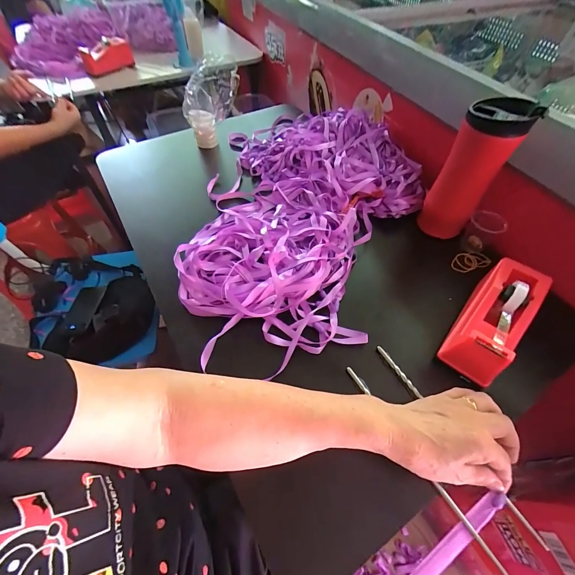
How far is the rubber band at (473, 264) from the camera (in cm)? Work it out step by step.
Edges: (451, 268), (488, 258)
Physical span: about 6.1 cm
Apparent span = sqrt((488 - 451)^2 + (268 - 258)^2) = 38 px
Focal length: about 290 px
Distance = focal length * physical span / apparent span = 290 * 6.1 / 38 = 46.6 cm
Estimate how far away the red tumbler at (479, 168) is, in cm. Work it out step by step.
Edges: (523, 98), (423, 231)
Physical span: about 24.1 cm
Apparent span = sqrt((523 - 423)^2 + (231 - 98)^2) = 166 px
Distance = focal length * physical span / apparent span = 290 * 24.1 / 166 = 42.1 cm
